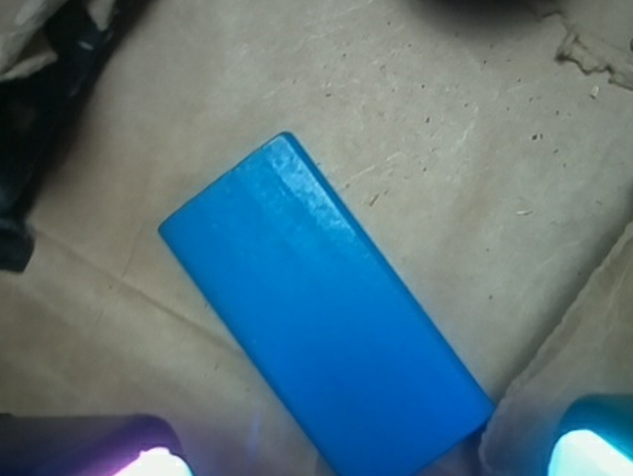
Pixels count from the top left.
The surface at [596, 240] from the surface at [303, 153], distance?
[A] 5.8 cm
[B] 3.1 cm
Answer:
[A]
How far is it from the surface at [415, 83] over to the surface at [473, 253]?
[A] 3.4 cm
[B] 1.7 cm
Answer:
[A]
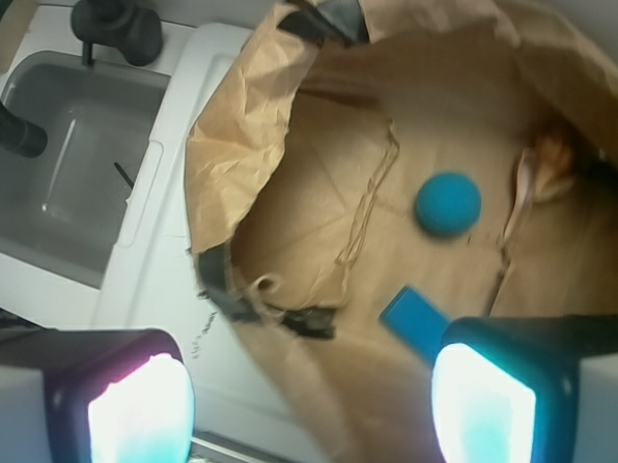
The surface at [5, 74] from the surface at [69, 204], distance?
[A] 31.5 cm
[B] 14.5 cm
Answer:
[B]
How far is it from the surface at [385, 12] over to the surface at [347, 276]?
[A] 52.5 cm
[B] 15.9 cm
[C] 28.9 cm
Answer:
[B]
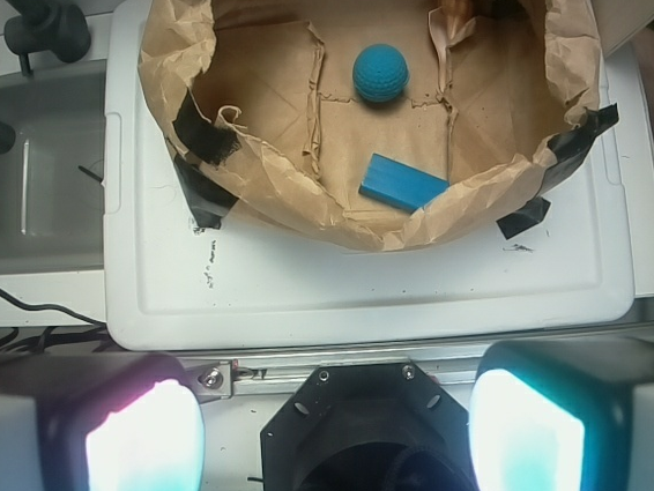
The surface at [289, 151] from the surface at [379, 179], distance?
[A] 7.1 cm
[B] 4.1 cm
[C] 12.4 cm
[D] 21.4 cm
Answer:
[A]
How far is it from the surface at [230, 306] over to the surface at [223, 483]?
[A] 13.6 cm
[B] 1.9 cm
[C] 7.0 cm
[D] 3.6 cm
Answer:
[A]
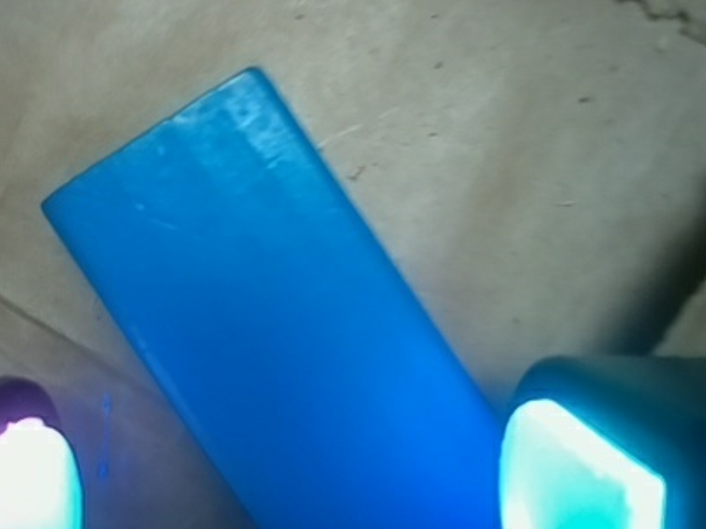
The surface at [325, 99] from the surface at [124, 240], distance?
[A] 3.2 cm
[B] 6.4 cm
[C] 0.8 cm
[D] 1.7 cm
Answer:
[A]
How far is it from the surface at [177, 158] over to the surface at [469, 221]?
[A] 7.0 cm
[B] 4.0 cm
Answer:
[B]
